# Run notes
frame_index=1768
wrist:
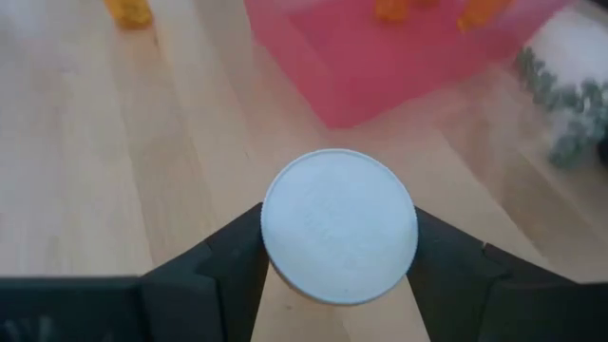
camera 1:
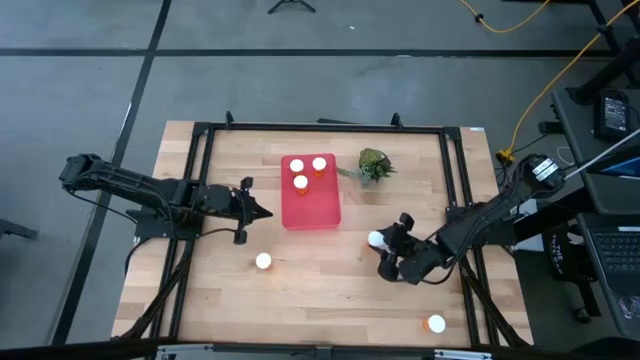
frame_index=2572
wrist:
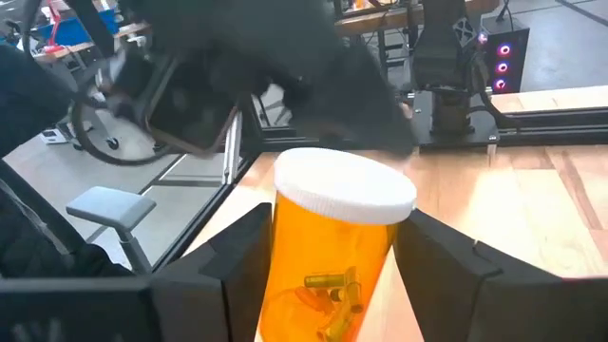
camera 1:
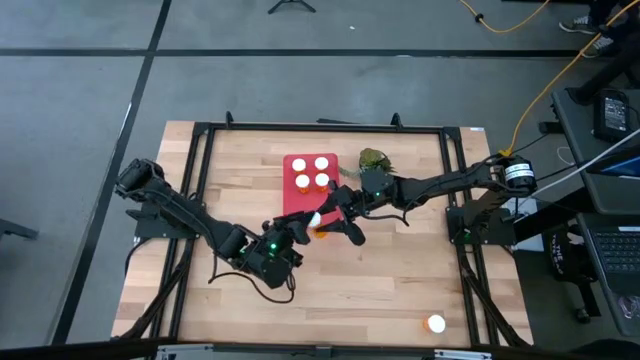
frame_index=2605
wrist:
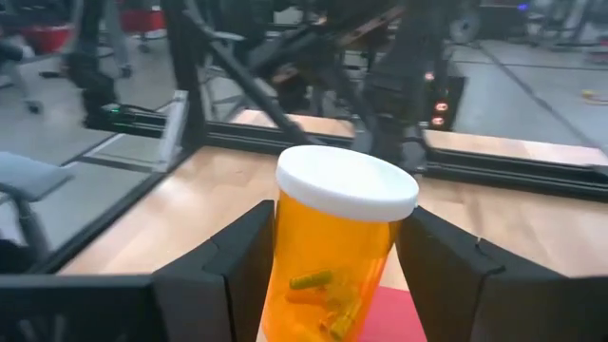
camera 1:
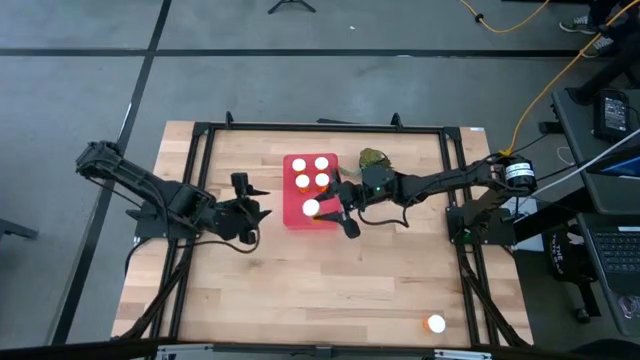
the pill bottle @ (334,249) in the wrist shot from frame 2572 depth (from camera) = 3.4 inches
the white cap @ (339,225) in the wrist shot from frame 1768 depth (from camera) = 3.5 inches
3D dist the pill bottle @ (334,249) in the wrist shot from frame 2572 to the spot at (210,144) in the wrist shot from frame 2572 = 4.6 inches
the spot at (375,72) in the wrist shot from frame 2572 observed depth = 5.7 inches
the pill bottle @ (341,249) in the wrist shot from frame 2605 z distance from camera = 3.4 inches
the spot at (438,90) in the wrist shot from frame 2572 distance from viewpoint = 18.0 inches
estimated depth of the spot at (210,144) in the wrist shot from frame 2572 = 7.0 inches
